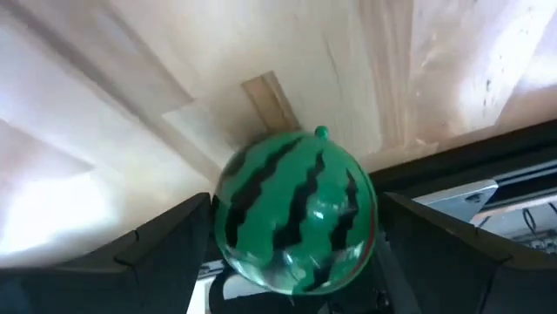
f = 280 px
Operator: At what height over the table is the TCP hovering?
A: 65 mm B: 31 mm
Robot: B
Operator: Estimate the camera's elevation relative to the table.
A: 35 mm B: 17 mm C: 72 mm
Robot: C
